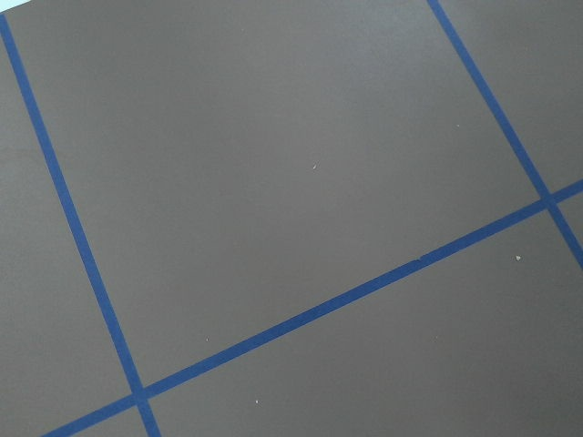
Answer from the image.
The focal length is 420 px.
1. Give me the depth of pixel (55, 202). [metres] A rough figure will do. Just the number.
0.40
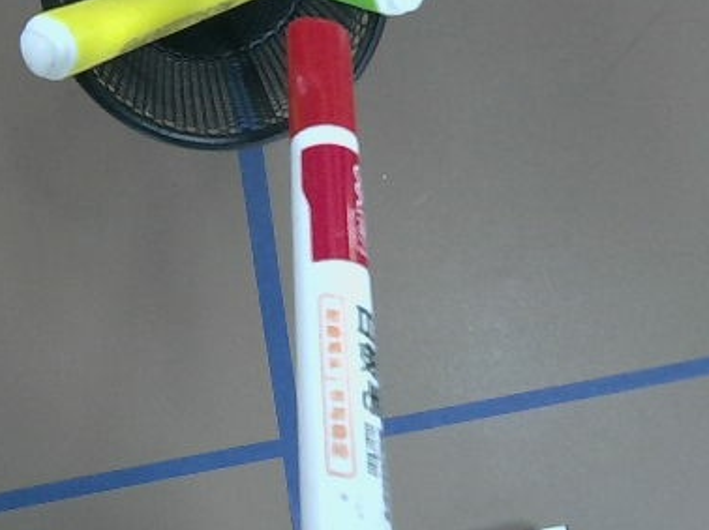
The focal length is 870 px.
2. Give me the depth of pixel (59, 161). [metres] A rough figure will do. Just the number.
0.32
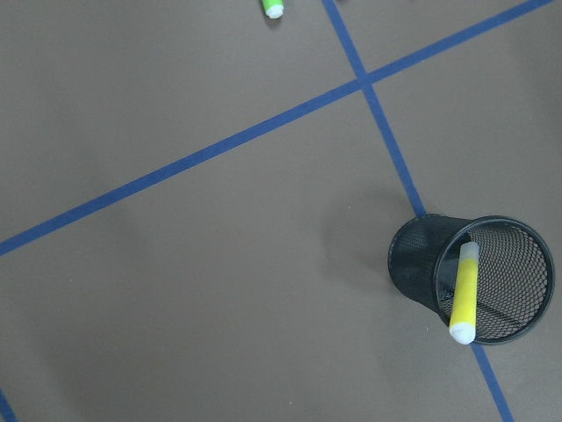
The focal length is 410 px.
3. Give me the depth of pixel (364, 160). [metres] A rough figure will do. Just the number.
0.37
